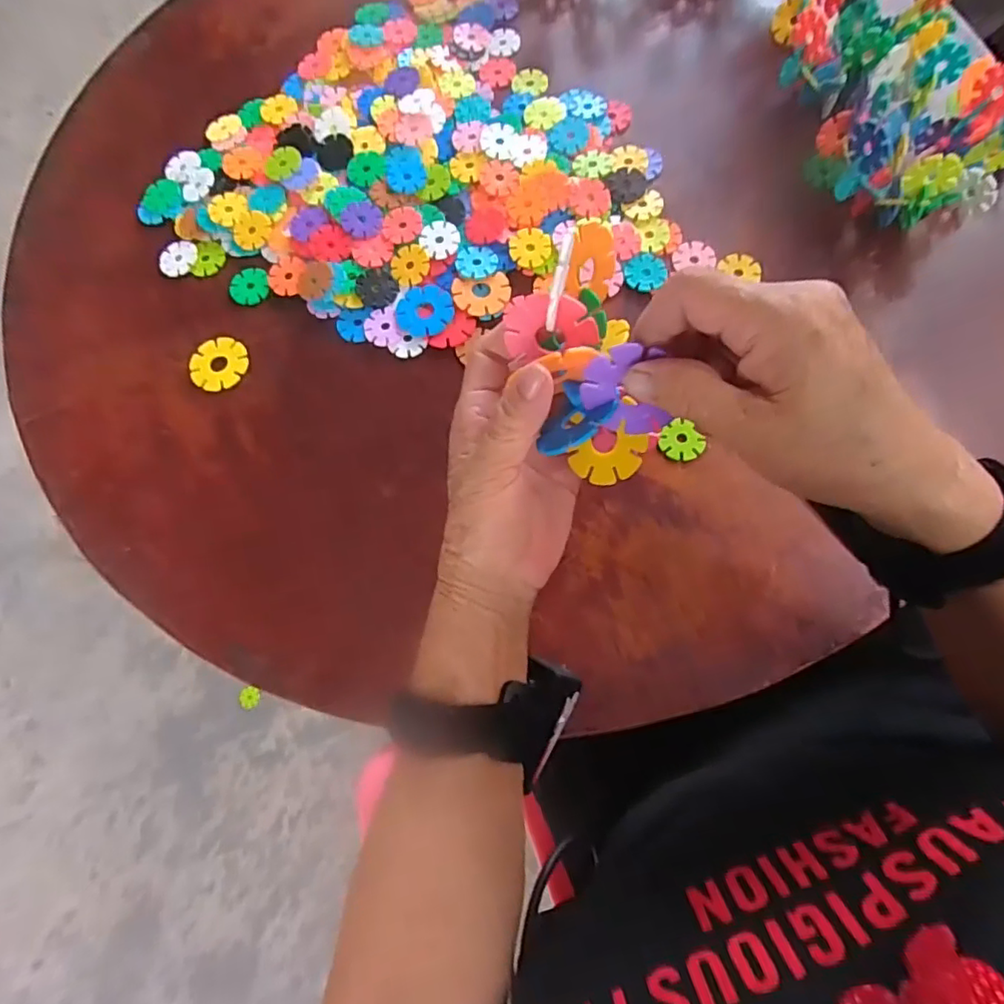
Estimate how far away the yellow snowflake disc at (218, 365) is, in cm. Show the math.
Edge pixels: (188, 364), (249, 364)
True span ≈ 4.6 cm
Apparent span = 249 − 188 = 61 px
Focal length ≈ 580 px
Depth = focal length × true span ÷ apparent span = 580 × 4.6 ÷ 61 = 43.7 cm
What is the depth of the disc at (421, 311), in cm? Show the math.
Edge pixels: (394, 311), (454, 311)
True span ≈ 4.6 cm
Apparent span = 454 − 394 = 60 px
Depth = focal length × true span ÷ apparent span = 580 × 4.6 ÷ 60 = 44.5 cm
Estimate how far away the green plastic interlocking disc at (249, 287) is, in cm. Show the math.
Edge pixels: (228, 287), (269, 287)
True span ≈ 3.3 cm
Apparent span = 269 − 228 = 41 px
Depth = focal length × true span ÷ apparent span = 580 × 3.3 ÷ 41 = 46.7 cm
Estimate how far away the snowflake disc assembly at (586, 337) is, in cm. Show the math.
Edge pixels: (561, 240), (638, 469)
True span ≈ 11.0 cm
Apparent span = √((638 − 561)² + (469 − 240)²) = 242 px
Depth = focal length × true span ÷ apparent span = 580 × 11.0 ÷ 242 = 26.4 cm
